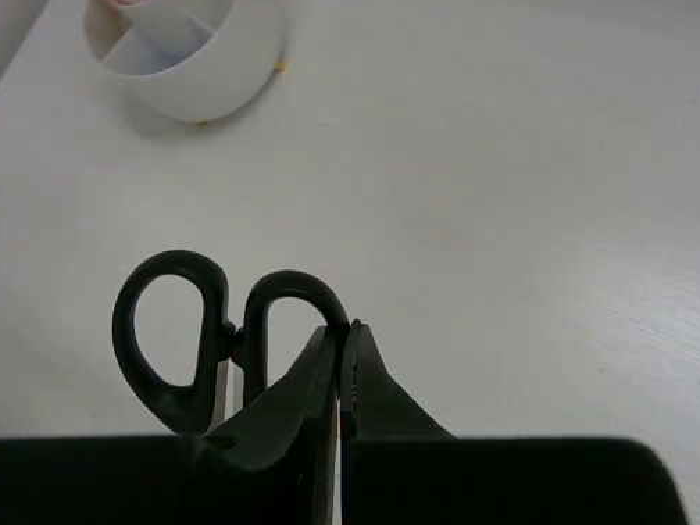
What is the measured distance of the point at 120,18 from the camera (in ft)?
1.512

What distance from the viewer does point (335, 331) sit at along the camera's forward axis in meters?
0.136

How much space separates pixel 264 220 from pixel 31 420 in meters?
0.272

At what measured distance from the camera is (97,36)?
45.6cm

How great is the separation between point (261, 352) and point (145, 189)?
40.5cm

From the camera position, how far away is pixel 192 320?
1.506 ft

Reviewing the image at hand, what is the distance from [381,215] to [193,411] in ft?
0.962

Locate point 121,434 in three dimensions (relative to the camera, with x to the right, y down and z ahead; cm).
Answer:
(-18.8, 14.1, 45.2)

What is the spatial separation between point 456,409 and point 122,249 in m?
0.325

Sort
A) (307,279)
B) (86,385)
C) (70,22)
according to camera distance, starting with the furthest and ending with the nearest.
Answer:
(70,22) > (86,385) > (307,279)

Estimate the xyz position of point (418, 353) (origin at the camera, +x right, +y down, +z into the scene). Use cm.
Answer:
(5.0, 6.6, 39.4)

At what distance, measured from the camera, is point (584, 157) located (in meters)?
0.395

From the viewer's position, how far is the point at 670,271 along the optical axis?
14.06 inches

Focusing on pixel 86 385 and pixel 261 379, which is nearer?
pixel 261 379

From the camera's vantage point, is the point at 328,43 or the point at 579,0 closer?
the point at 579,0

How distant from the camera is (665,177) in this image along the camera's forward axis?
0.374 metres

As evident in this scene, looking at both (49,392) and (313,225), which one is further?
(49,392)

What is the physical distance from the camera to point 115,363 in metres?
0.471

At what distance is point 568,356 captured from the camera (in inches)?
14.30

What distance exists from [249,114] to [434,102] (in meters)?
0.167

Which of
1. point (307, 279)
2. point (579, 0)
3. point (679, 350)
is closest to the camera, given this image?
point (307, 279)

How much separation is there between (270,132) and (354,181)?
0.314ft

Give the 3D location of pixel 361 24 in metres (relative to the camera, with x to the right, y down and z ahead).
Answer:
(0.011, -0.211, 0.485)
